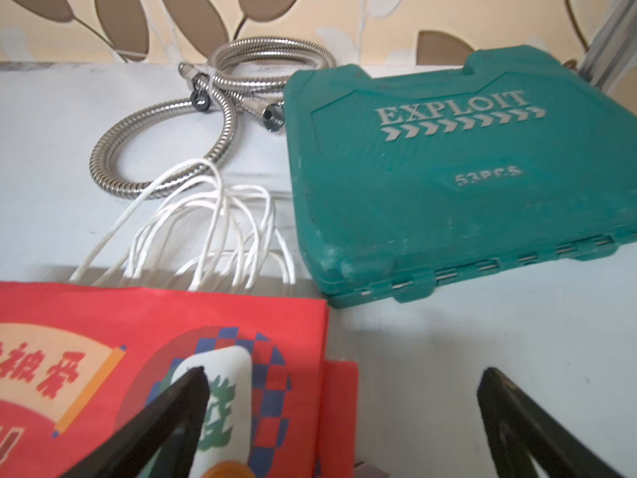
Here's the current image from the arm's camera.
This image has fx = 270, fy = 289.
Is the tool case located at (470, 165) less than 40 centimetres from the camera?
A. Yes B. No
A.

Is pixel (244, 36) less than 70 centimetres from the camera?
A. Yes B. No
A.

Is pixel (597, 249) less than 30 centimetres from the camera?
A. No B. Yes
B.

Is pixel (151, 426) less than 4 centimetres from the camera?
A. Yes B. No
B.

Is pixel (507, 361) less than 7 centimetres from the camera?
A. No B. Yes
A.

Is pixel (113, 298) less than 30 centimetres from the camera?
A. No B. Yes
B.

